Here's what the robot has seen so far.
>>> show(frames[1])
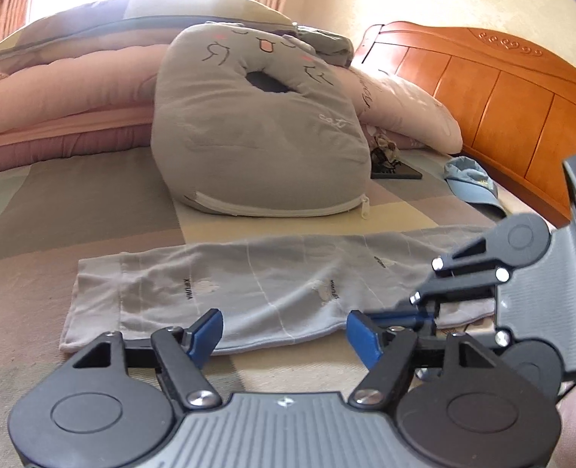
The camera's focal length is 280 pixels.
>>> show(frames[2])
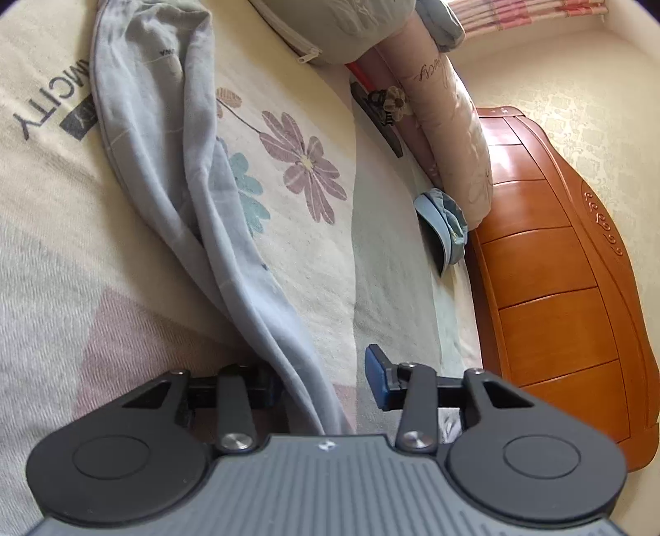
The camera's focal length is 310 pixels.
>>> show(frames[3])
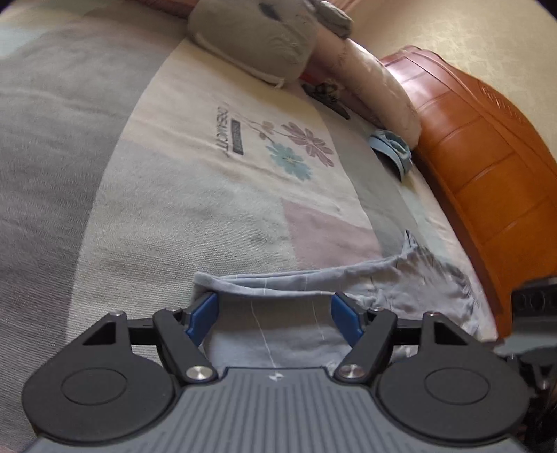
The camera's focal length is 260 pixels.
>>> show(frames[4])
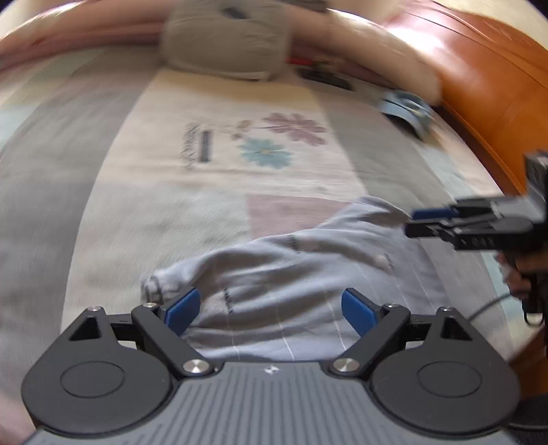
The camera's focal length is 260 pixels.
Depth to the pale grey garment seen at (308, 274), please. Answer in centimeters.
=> 21.2 cm
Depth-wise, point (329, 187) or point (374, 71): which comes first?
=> Point (329, 187)
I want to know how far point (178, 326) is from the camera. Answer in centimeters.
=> 10.9 cm
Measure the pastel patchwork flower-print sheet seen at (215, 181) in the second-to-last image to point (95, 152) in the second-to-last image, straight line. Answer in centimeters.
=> 11.0 cm
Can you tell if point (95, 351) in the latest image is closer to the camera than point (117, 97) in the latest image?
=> Yes
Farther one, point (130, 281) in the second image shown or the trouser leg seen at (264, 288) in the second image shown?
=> The trouser leg seen at (264, 288) in the second image shown
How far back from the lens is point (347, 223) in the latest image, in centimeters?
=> 27.1 cm
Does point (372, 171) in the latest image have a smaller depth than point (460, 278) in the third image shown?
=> Yes
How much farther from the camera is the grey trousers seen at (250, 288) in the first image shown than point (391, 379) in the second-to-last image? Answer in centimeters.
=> 16.1 cm
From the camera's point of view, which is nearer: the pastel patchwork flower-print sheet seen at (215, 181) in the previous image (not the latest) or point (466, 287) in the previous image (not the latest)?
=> The pastel patchwork flower-print sheet seen at (215, 181) in the previous image (not the latest)
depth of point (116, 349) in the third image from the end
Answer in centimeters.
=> 8.7 cm
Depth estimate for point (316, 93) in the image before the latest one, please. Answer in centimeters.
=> 65.0 cm
